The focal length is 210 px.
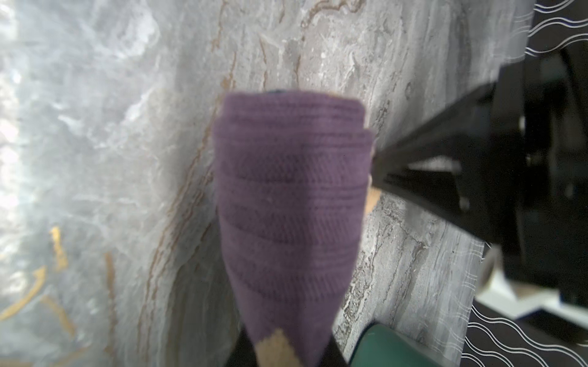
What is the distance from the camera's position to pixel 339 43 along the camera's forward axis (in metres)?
0.130

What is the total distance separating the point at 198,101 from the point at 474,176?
12.2 centimetres

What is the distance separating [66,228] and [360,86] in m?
0.169

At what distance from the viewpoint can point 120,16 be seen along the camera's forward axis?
0.070m

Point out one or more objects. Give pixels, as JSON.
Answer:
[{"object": "roll", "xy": [286, 190]}]

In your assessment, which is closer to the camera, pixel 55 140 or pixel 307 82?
pixel 55 140

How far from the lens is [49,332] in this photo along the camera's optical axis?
0.233ft

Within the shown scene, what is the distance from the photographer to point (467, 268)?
41.8cm

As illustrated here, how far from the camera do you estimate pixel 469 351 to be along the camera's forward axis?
0.507 meters

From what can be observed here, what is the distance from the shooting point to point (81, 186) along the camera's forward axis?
2.77 inches

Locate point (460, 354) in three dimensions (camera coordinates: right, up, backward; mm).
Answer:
(432, -402, -503)

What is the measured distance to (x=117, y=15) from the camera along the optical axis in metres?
0.070

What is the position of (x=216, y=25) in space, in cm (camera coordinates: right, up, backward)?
(-2.9, 6.1, -8.7)

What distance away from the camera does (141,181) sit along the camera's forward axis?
3.16 inches

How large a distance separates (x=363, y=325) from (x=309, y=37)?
233mm

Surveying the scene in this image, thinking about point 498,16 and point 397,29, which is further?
point 498,16

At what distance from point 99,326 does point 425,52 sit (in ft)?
0.943

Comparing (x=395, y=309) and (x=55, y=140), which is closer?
(x=55, y=140)
